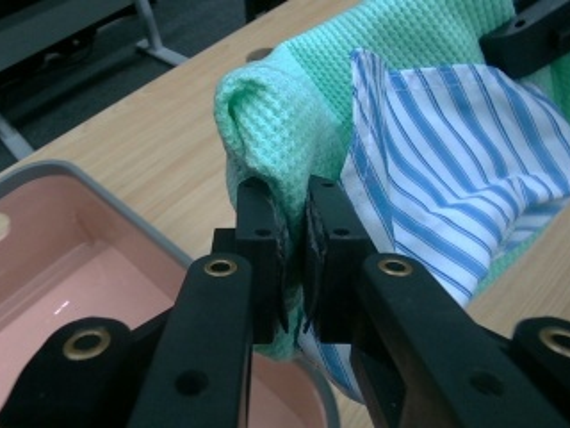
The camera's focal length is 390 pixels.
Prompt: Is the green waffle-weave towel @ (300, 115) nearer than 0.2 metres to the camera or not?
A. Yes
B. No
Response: A

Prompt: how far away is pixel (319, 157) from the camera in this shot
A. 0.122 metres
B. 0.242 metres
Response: A

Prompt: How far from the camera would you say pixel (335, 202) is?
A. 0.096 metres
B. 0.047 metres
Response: A

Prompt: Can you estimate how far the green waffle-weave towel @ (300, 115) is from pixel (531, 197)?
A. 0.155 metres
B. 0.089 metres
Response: B

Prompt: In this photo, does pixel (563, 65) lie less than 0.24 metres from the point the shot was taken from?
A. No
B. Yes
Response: B

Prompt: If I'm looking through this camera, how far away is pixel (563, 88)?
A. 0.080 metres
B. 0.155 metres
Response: B

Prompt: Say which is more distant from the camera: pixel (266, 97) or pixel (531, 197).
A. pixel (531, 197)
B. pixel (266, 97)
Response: A

